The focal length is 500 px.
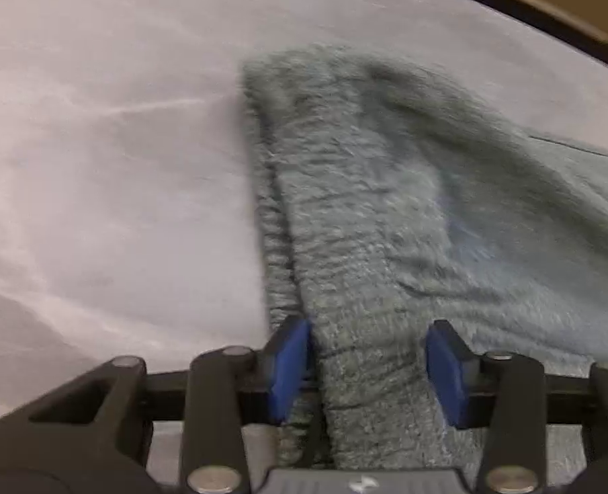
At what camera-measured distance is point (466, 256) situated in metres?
0.178

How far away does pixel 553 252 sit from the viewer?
0.620 ft

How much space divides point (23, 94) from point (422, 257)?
0.174m

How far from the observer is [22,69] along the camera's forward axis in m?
0.188

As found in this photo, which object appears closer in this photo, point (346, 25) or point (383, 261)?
point (383, 261)

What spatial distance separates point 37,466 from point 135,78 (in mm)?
176

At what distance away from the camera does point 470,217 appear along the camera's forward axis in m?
0.187

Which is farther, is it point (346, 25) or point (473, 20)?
point (473, 20)

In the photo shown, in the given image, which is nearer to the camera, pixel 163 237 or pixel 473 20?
pixel 163 237

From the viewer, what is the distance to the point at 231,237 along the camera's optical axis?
0.171m

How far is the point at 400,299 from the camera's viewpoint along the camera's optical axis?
0.155 meters

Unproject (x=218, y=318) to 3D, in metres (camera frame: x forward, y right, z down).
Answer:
(0.154, -0.027, 0.022)

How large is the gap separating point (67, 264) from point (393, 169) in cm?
12.0

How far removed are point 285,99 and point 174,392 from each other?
12.7cm

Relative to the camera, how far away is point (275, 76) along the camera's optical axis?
7.55 inches

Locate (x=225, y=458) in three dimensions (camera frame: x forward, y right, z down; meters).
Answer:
(0.069, -0.012, 0.031)

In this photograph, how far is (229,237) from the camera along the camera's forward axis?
170 millimetres

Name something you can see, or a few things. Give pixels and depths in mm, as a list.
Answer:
- grey fleece garment [429, 218]: 175 mm
- pale bedcover [26, 109]: 178 mm
